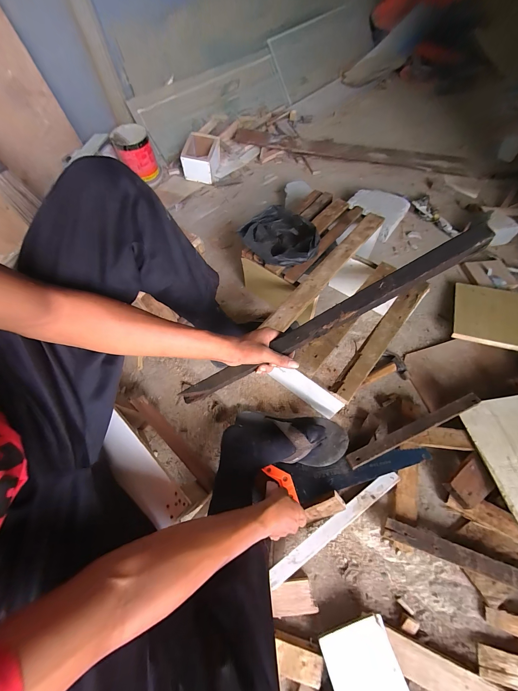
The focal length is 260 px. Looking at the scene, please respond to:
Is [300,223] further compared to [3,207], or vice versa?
[3,207]

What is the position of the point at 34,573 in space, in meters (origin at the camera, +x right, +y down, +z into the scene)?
(-0.285, 0.289, 0.333)

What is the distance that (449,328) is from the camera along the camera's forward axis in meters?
0.77

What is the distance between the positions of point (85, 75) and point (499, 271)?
1682 millimetres

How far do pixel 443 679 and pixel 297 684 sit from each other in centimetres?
25.6

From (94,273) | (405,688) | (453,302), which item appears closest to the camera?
(94,273)

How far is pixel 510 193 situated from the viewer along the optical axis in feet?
3.50

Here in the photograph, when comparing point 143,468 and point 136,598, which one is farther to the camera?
point 143,468

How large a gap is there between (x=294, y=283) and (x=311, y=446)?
401 millimetres

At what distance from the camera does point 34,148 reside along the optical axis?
0.96 m

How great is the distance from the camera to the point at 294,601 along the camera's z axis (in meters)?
0.52

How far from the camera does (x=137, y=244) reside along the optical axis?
40.5cm

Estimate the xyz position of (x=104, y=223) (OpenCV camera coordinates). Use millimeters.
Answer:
(-211, -166, 357)

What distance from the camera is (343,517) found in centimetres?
55.0

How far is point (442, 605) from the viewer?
1.643 feet

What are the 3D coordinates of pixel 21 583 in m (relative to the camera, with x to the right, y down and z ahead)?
(-0.288, 0.288, 0.318)

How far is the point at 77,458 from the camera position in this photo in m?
0.35

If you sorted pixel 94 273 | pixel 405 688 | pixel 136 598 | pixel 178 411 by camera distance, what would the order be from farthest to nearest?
1. pixel 178 411
2. pixel 405 688
3. pixel 94 273
4. pixel 136 598

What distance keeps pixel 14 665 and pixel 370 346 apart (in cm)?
60.5

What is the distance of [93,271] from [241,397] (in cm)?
45.3

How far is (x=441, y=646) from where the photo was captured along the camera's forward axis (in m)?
0.49

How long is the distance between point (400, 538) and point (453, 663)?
207 mm
